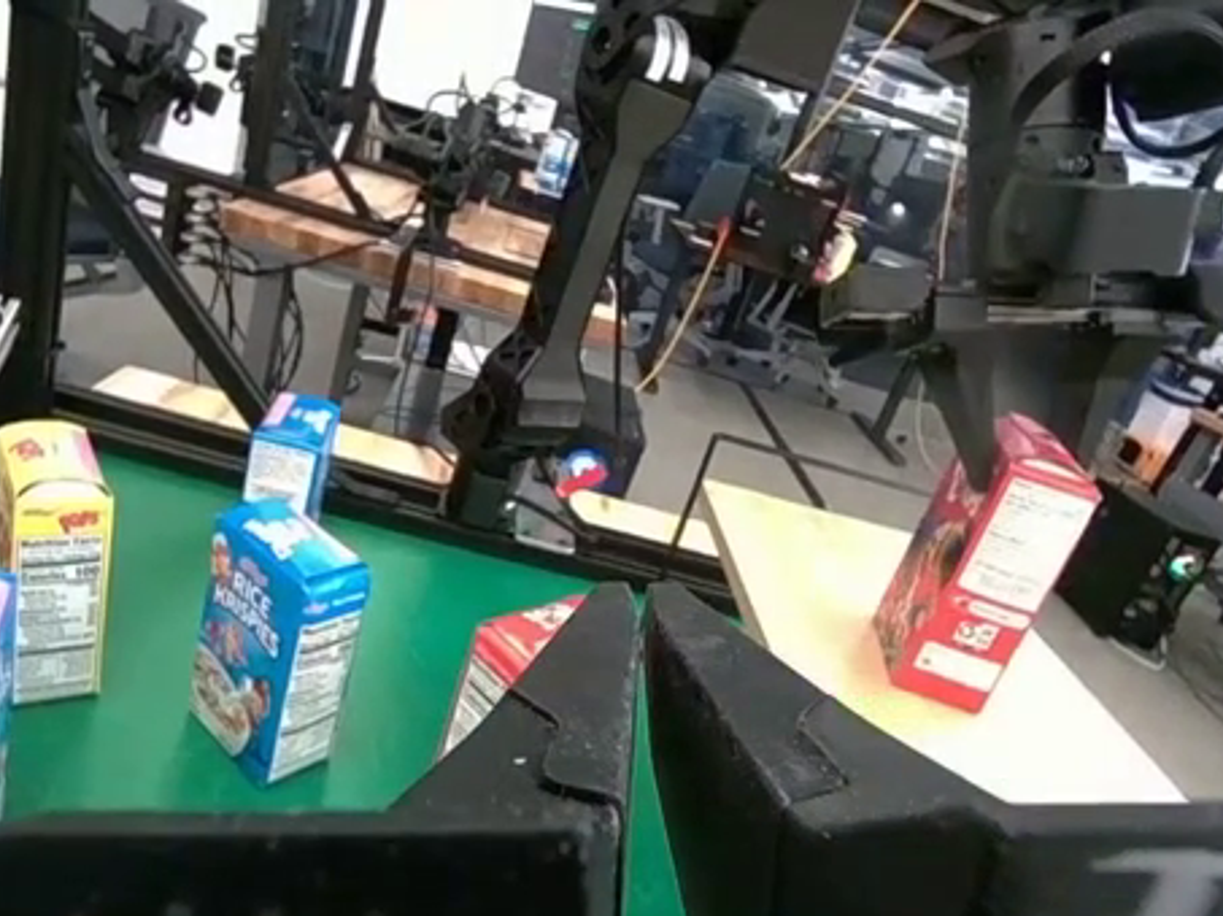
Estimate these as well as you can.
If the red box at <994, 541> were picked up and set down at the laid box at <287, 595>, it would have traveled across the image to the left.
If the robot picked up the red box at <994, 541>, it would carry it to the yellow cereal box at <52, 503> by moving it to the left in the frame.
